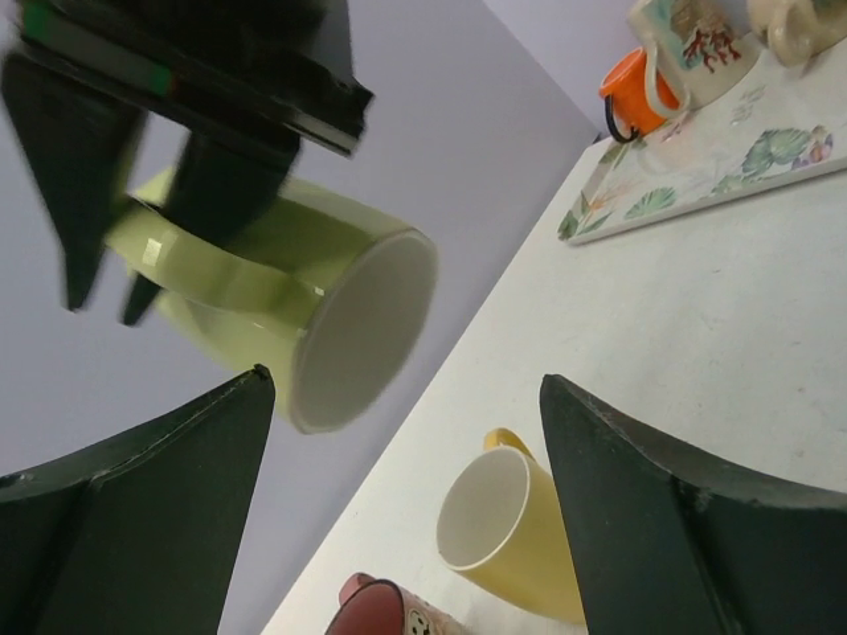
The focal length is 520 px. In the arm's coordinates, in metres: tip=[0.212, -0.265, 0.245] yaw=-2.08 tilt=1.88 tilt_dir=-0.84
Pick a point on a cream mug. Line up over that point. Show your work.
Cream mug: pixel (319, 294)
Where the gripper would land: (403, 383)
Offset right in the picture ~ 0.002 m
Offset up in the picture ~ 0.006 m
Picture right, in the arm's axes = (cos(yaw), sin(yaw)) = (cos(-2.08), sin(-2.08)) = (-0.487, -0.873)
Picture up, in the arm's axes = (-sin(yaw), cos(yaw)) = (0.873, -0.487)
Move = offset right * picture right + offset up * picture up = 0.002 * (-0.487, -0.873) + 0.006 * (0.873, -0.487) = (0.004, -0.005) m
New position = tip + move = (0.212, -0.265) + (0.004, -0.005) = (0.216, -0.270) m
Distance to move = sqrt(0.004**2 + (-0.005)**2) = 0.006 m
Lined up before the move (within 0.02 m)? 0.006 < 0.02, so yes
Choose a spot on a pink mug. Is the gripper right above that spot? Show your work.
Pink mug: pixel (377, 607)
Where the gripper would land: (403, 383)
Offset right in the picture ~ -0.166 m
Offset up in the picture ~ 0.082 m (measured parallel to the ground, though from here the point appears below the landing spot)
Picture right, in the arm's axes = (cos(yaw), sin(yaw)) = (cos(-2.08), sin(-2.08)) = (-0.487, -0.873)
Picture up, in the arm's axes = (-sin(yaw), cos(yaw)) = (0.873, -0.487)
Move = offset right * picture right + offset up * picture up = -0.166 * (-0.487, -0.873) + 0.082 * (0.873, -0.487) = (0.152, 0.105) m
New position = tip + move = (0.212, -0.265) + (0.152, 0.105) = (0.364, -0.160) m
Distance to move = sqrt(0.152**2 + 0.105**2) = 0.185 m
Lined up (within 0.02 m)? 0.185 >= 0.02, so no
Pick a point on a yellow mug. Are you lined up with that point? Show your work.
Yellow mug: pixel (492, 512)
Where the gripper would land: (403, 383)
Offset right in the picture ~ -0.094 m (measured parallel to the ground, though from here the point appears right of the landing spot)
Offset up in the picture ~ 0.131 m (measured parallel to the ground, though from here the point appears below the landing spot)
Picture right, in the arm's axes = (cos(yaw), sin(yaw)) = (cos(-2.08), sin(-2.08)) = (-0.487, -0.873)
Picture up, in the arm's axes = (-sin(yaw), cos(yaw)) = (0.873, -0.487)
Move = offset right * picture right + offset up * picture up = -0.094 * (-0.487, -0.873) + 0.131 * (0.873, -0.487) = (0.160, 0.018) m
New position = tip + move = (0.212, -0.265) + (0.160, 0.018) = (0.372, -0.247) m
Distance to move = sqrt(0.160**2 + 0.018**2) = 0.161 m
Lined up (within 0.02 m)? 0.161 >= 0.02, so no
